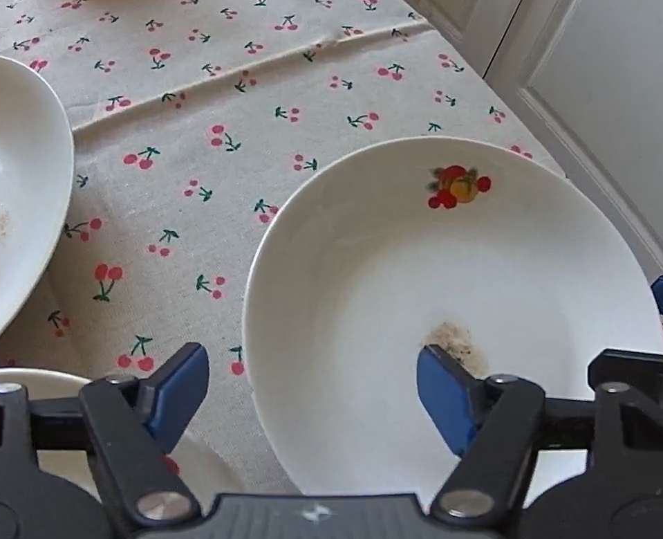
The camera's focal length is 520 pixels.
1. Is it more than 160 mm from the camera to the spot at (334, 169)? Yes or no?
Yes
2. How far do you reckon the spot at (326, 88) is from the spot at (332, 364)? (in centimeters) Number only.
15.8
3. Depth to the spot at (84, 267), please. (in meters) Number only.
0.204
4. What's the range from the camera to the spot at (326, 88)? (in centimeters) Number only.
27.5
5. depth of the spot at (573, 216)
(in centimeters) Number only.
22.8
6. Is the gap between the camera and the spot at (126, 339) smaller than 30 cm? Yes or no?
Yes
